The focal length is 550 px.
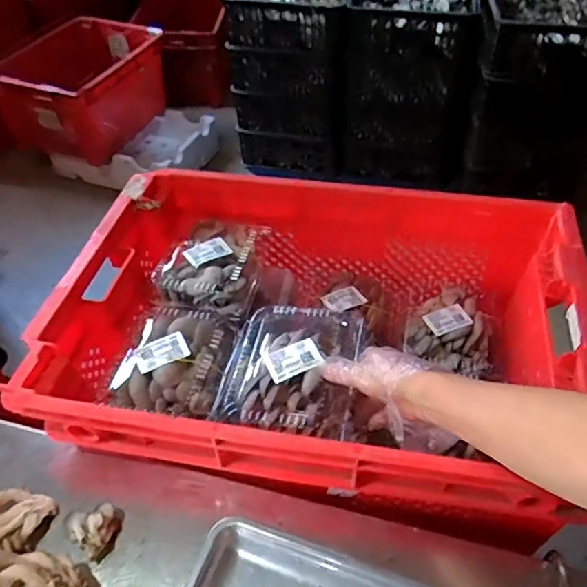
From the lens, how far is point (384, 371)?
1.763 feet

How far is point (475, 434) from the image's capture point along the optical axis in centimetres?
46.6

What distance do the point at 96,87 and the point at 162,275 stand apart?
145.1 centimetres

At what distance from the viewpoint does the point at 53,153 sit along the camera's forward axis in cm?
217.8

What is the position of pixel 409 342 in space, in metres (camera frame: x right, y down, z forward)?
(0.168, 0.070, 0.785)

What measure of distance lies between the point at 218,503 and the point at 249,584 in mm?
159

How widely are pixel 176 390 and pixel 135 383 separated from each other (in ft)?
0.153

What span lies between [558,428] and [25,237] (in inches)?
87.91

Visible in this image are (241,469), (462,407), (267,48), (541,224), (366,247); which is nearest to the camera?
(462,407)

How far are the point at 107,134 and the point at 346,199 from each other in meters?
1.560

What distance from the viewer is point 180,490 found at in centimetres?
58.7

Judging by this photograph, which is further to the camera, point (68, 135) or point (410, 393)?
point (68, 135)

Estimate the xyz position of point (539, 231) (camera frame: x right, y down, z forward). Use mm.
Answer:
(335, -85, 737)

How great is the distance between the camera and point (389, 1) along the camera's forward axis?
6.525 feet

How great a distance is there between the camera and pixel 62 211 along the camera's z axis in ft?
8.177

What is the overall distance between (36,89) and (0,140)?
2.482 ft

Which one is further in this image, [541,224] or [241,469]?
[541,224]

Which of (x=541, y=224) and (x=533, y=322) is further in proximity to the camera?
(x=541, y=224)

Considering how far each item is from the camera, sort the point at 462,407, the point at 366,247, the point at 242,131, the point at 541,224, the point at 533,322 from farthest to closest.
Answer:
1. the point at 242,131
2. the point at 366,247
3. the point at 541,224
4. the point at 533,322
5. the point at 462,407

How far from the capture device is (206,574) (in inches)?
16.25

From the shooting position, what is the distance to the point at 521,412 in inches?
16.44

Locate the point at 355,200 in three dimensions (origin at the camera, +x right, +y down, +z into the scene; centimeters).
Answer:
(8.9, -13.2, 77.8)

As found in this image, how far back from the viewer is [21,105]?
1980mm
